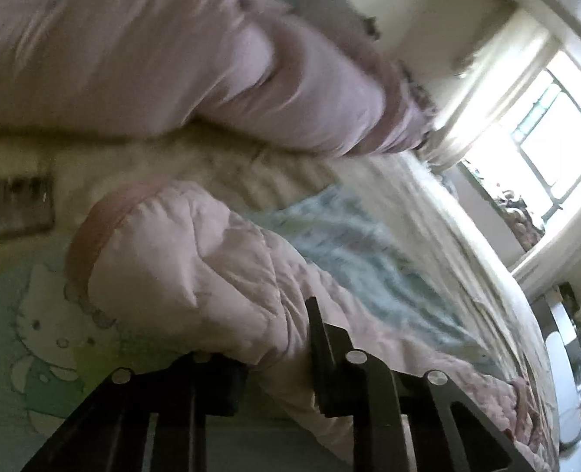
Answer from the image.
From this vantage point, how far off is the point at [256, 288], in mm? 86 mm.
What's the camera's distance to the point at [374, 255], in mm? 395 mm.
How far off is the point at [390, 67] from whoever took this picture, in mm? 525 mm.
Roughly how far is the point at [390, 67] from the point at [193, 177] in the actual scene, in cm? 54.5 cm.
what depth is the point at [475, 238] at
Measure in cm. 103.1 cm.
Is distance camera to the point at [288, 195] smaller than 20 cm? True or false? False.
